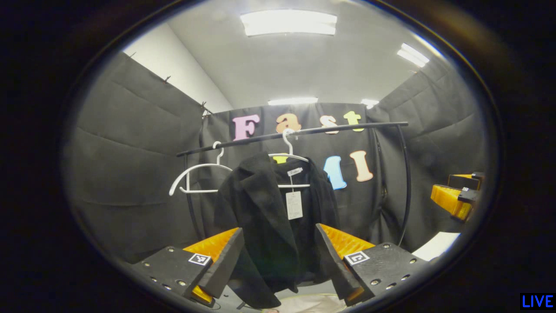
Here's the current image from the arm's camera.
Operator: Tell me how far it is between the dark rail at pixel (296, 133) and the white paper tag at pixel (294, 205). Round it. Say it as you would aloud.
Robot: twenty-six centimetres
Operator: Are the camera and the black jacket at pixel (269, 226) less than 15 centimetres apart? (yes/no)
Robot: no
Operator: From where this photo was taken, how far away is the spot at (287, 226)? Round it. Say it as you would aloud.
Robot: twenty-seven centimetres
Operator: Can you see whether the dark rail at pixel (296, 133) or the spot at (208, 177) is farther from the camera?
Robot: the spot at (208, 177)
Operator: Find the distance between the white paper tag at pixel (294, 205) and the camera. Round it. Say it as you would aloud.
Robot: forty centimetres
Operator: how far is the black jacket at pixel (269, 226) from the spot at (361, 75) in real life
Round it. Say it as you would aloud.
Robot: two hundred ninety-three centimetres
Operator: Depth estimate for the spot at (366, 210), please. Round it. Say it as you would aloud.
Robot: eighty-seven centimetres
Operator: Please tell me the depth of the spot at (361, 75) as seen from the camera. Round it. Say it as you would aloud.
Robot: one hundred eighty-three centimetres
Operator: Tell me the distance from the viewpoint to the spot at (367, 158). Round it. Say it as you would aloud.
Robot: ninety-nine centimetres
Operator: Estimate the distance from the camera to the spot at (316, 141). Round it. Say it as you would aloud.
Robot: one hundred seventeen centimetres
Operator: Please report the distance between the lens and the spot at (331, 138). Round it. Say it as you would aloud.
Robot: one hundred fourteen centimetres
